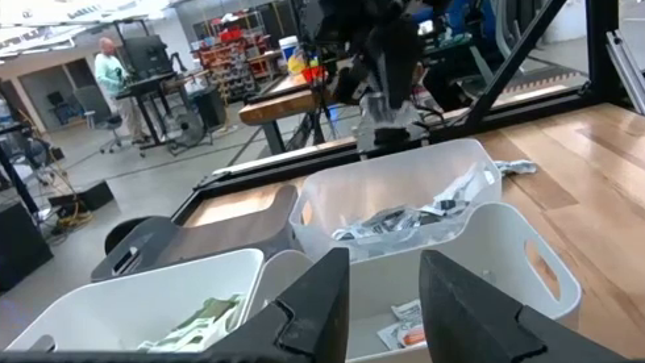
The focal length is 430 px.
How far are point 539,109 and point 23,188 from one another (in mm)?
3784

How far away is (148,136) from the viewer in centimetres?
470.8

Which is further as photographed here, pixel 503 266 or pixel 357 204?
pixel 357 204

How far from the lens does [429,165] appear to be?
23.44 inches

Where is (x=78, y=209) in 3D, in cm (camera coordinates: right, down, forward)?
(-202.2, 24.0, 366.4)

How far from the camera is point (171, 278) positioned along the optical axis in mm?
390

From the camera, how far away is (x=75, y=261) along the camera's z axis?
2.940 meters

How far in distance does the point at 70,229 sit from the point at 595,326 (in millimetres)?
4063

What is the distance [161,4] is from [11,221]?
2.526m

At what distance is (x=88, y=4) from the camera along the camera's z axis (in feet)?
14.107

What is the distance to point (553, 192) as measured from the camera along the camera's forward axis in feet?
1.566

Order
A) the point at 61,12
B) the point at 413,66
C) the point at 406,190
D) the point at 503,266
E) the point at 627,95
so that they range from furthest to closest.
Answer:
1. the point at 61,12
2. the point at 627,95
3. the point at 406,190
4. the point at 413,66
5. the point at 503,266

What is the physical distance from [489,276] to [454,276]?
0.302 m

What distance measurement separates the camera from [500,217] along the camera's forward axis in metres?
0.338

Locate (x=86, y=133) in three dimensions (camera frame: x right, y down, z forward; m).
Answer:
(-2.573, -0.519, 4.855)

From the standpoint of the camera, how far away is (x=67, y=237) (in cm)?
349.3

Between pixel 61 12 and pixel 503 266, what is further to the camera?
pixel 61 12

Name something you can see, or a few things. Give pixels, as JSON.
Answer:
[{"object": "bins", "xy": [388, 225]}]
